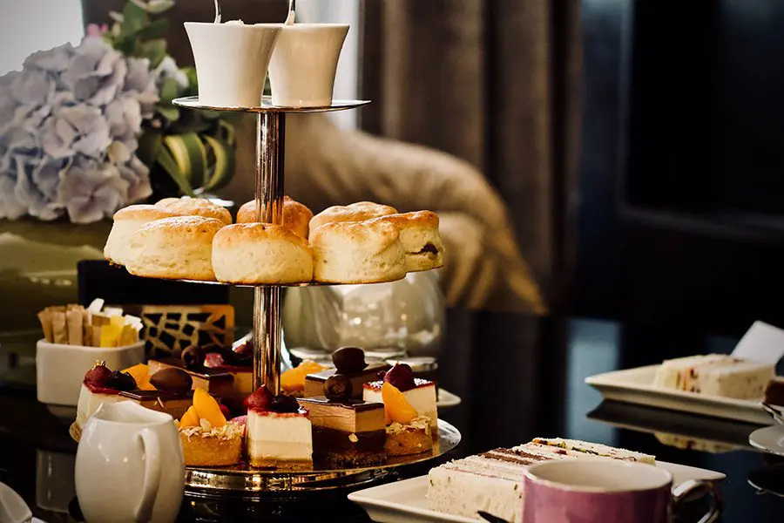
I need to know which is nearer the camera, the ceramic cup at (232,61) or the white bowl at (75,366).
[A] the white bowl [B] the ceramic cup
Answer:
[B] the ceramic cup
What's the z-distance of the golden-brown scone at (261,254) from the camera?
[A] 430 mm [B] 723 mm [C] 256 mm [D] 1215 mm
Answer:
[D] 1215 mm
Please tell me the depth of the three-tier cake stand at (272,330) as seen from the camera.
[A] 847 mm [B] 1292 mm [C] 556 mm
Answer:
[B] 1292 mm
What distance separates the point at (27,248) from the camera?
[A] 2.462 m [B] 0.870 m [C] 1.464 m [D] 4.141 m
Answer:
[C] 1.464 m
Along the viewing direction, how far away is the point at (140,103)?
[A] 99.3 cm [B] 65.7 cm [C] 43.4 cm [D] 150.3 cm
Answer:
[D] 150.3 cm
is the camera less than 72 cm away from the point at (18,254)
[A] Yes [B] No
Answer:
[B] No
